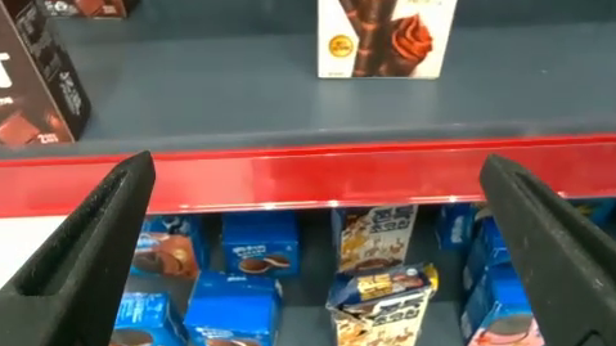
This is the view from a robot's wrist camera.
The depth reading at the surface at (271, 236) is sixty-one centimetres.
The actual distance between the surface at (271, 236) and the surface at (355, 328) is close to nineteen centimetres.
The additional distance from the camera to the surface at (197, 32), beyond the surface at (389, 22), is nine centimetres.
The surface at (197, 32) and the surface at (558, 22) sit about thirty centimetres from each other.
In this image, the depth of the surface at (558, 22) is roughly thirty-six centimetres.
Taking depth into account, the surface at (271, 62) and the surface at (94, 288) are twenty-six centimetres apart.
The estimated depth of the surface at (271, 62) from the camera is thirty-two centimetres.
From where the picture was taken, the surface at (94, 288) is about eight centimetres away.
